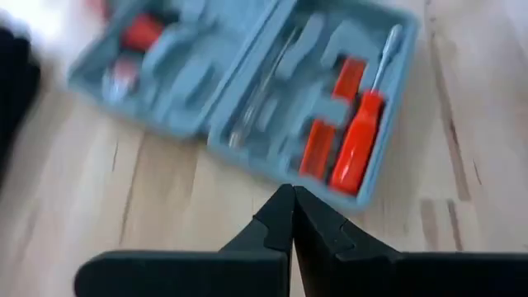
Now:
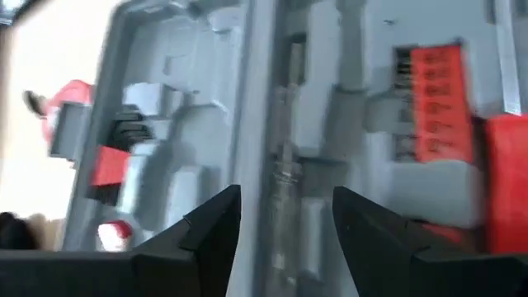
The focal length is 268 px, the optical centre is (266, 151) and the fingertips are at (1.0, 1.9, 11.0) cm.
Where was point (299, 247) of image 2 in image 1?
[259, 116]
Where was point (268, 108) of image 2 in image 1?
[270, 48]
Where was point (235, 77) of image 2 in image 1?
[260, 24]
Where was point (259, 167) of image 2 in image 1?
[251, 77]
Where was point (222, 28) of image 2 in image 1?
out of view
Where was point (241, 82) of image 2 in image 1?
[260, 29]
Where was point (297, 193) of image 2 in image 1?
[265, 98]
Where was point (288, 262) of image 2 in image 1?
[250, 119]
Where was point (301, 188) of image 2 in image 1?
[268, 97]
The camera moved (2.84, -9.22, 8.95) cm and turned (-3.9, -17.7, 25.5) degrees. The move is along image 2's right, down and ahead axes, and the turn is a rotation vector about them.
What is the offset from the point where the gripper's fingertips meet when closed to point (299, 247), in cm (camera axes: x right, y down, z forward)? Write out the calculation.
In image 1: (259, 116)
Lens distortion: small
Without the rotation = (259, 116) rotated by (3.9, 17.7, -25.5) degrees = (322, 84)
Parallax in y = 84 − 247 = -163 px
Pixels from centre = 84 − 151 = -67 px
Depth = (focal length × move down − pixels from centre × move ahead) ÷ parallax = (268 × (-9.22) − (-67) × 8.95) ÷ (-163) = (-2470.96 − (-599.65)) ÷ (-163) = -1871.31 ÷ (-163) = 11.5 cm
Right of the camera = (x − centre x) × depth ÷ focal length = (299 − 266) × 11.5 ÷ 268 = 1.4 cm
Down from the camera = (y − centre y) × depth ÷ focal length = (247 − 151) × 11.5 ÷ 268 = 4.1 cm
Offset = (right, down, depth) − fingertips = (1.4, 4.1, 11.5) − (1.0, 1.9, 11.0) = (0.4, 2.2, 0.5) cm
Between the fingers? no
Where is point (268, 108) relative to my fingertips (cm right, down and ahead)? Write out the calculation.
In image 1: (270, 48)
Lens distortion: small
Without the rotation = (270, 48) rotated by (3.9, 17.7, -25.5) degrees = (301, 14)
Parallax in y = 14 − 108 = -94 px
Pixels from centre = 14 − 151 = -137 px
Depth = (focal length × move down − pixels from centre × move ahead) ÷ parallax = (268 × (-9.22) − (-137) × 8.95) ÷ (-94) = (-2470.96 − (-1226.15)) ÷ (-94) = -1244.81 ÷ (-94) = 13.2 cm
Right of the camera = (x − centre x) × depth ÷ focal length = (268 − 266) × 13.2 ÷ 268 = 0.1 cm
Down from the camera = (y − centre y) × depth ÷ focal length = (108 − 151) × 13.2 ÷ 268 = -2.1 cm
Offset = (right, down, depth) − fingertips = (0.1, -2.1, 13.2) − (1.0, 1.9, 11.0) = (-0.9, -4.0, 2.2) cm
Between the fingers? no
